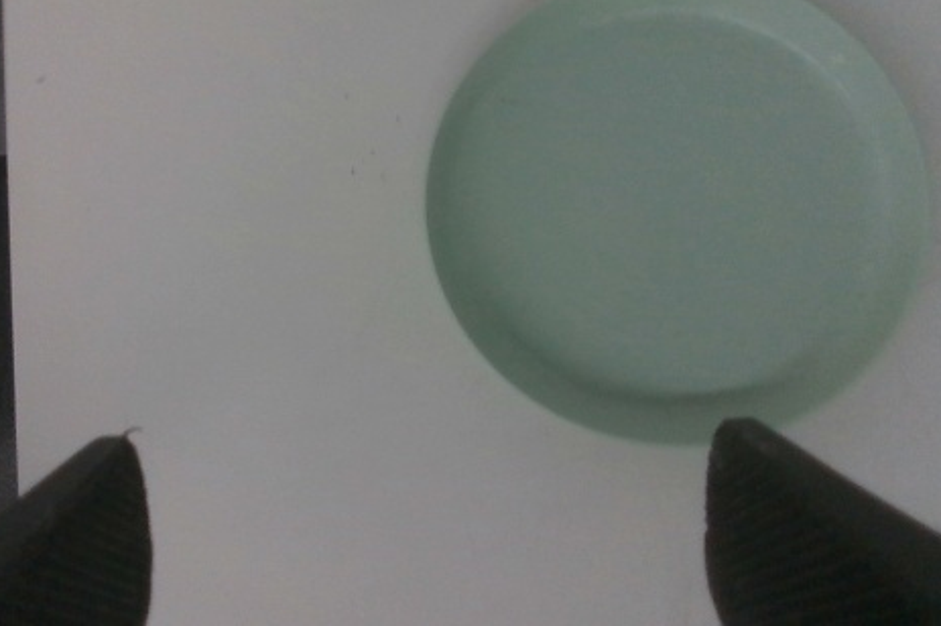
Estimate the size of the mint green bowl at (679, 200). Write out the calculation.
Physical size ≈ 19.1 cm
Opposite edges: (481, 58), (874, 353)
Size in the image = √((874 - 481)² + (353 - 58)²) = 491 px
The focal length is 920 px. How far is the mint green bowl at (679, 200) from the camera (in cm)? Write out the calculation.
Distance = focal length × physical size / size in the image = 920 × 19.1 / 491 = 35.8 cm
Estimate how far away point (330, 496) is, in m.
0.370
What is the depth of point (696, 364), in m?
0.358
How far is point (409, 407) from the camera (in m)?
0.371
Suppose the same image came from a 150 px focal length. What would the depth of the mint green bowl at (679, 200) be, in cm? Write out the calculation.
Distance = focal length × physical size / size in the image = 150 × 19.1 / 491 = 5.8 cm
